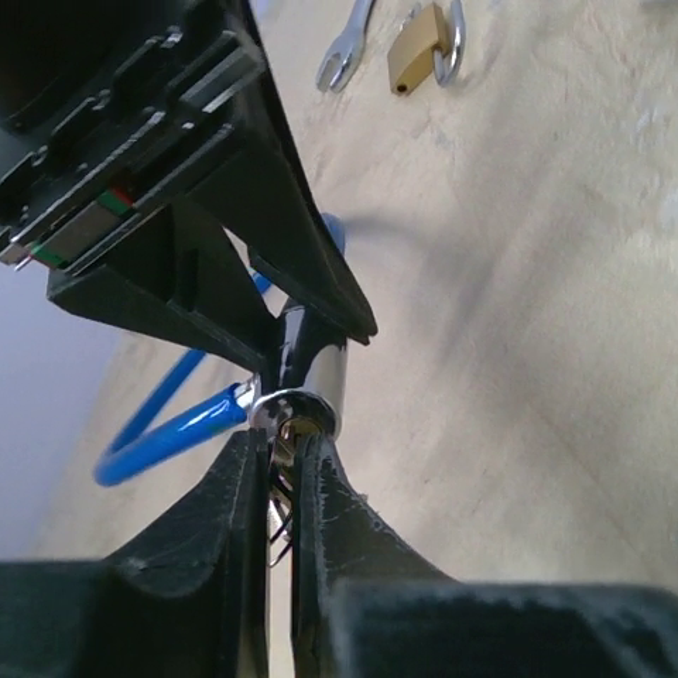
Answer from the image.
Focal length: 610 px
Q: Report the distance the silver wrench lies ahead of the fingertips along the gripper's heading.
a) 32 cm
b) 67 cm
c) 16 cm
d) 8 cm
A: a)
Q: Where's the little brass padlock relative to the claw, left or right?
a) left
b) right
A: b)
Q: Would the little brass padlock remain out ahead of the end effector after it moves 40 cm forward?
a) Yes
b) No
A: b)
